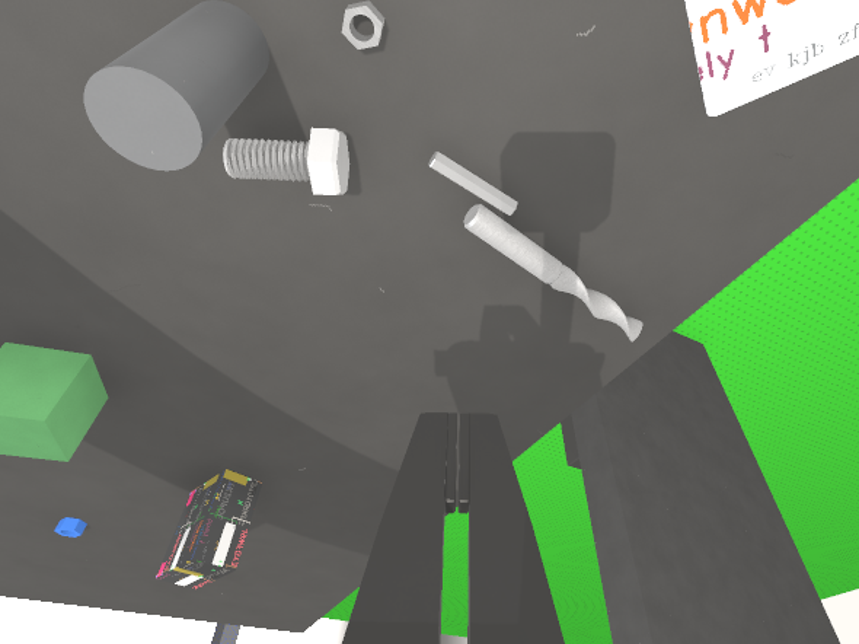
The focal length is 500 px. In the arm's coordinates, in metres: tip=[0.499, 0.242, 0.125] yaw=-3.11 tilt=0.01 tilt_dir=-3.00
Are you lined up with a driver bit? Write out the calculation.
Driver bit: at (472, 182)
Going straight down, the gripper lands at: (461, 176)
Error right in the image ≈ 0.004 m
Error up in the image ≈ -0.003 m
Image right, in the arm's axes = (cos(yaw), sin(yaw)) = (cos(-3.11), sin(-3.11)) = (-1.000, -0.032)
Image up, in the arm's axes = (-sin(yaw), cos(yaw)) = (0.032, -1.000)
Move = error right × image right + error up × image up = 0.004 × (-1.000, -0.032) + (-0.003) × (0.032, -1.000) = (-0.004, 0.003) m
Target = tip + move = (0.499, 0.242) + (-0.004, 0.003) = (0.495, 0.245) m
Length of the move = √((-0.004)² + 0.003²) = 0.005 m
Lined up (within 0.02 m)? 0.005 < 0.02, so yes
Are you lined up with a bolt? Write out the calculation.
Bolt: at (293, 161)
Going straight down, the gripper lands at: (461, 176)
Error right in the image ≈ -0.066 m
Error up in the image ≈ 0.011 m
Image right, in the arm's axes = (cos(yaw), sin(yaw)) = (cos(-3.11), sin(-3.11)) = (-1.000, -0.032)
Image up, in the arm's axes = (-sin(yaw), cos(yaw)) = (0.032, -1.000)
Move = error right × image right + error up × image up = -0.066 × (-1.000, -0.032) + 0.011 × (0.032, -1.000) = (0.066, -0.009) m
Target = tip + move = (0.499, 0.242) + (0.066, -0.009) = (0.565, 0.233) m
Length of the move = √(0.066² + (-0.009)²) = 0.067 m
Lined up (within 0.02 m)? 0.067 ≥ 0.02, so no
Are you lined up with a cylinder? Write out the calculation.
Cylinder: at (178, 86)
Going straight down, the gripper lands at: (461, 176)
Error right in the image ≈ -0.074 m
Error up in the image ≈ 0.056 m
Image right, in the arm's axes = (cos(yaw), sin(yaw)) = (cos(-3.11), sin(-3.11)) = (-1.000, -0.032)
Image up, in the arm's axes = (-sin(yaw), cos(yaw)) = (0.032, -1.000)
Move = error right × image right + error up × image up = -0.074 × (-1.000, -0.032) + 0.056 × (0.032, -1.000) = (0.076, -0.054) m
Target = tip + move = (0.499, 0.242) + (0.076, -0.054) = (0.575, 0.188) m
Length of the move = √(0.076² + (-0.054)²) = 0.093 m
Lined up (within 0.02 m)? 0.093 ≥ 0.02, so no
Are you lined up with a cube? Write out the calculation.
Cube: at (47, 401)
Going straight down, the gripper lands at: (461, 176)
Error right in the image ≈ -0.228 m
Error up in the image ≈ -0.129 m
Image right, in the arm's axes = (cos(yaw), sin(yaw)) = (cos(-3.11), sin(-3.11)) = (-1.000, -0.032)
Image up, in the arm's axes = (-sin(yaw), cos(yaw)) = (0.032, -1.000)
Move = error right × image right + error up × image up = -0.228 × (-1.000, -0.032) + (-0.129) × (0.032, -1.000) = (0.224, 0.136) m
Target = tip + move = (0.499, 0.242) + (0.224, 0.136) = (0.723, 0.378) m
Length of the move = √(0.224² + 0.136²) = 0.262 m
Lined up (within 0.02 m)? 0.262 ≥ 0.02, so no
